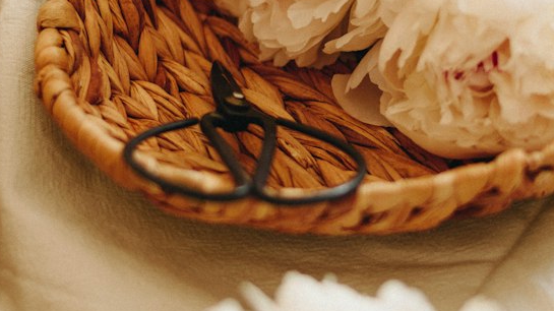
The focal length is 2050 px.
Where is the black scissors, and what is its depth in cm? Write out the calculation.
Location: (257, 177)
Edges: (136, 134), (364, 171)
Span in the image = √((364 − 136)² + (171 − 134)²) = 231 px
Real span ≈ 8.4 cm
Distance from the camera = focal length × real span ÷ span in the image = 2050 × 8.4 ÷ 231 = 74.5 cm
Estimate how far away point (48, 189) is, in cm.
76.6
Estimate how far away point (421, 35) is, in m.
0.733
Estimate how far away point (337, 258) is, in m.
0.749
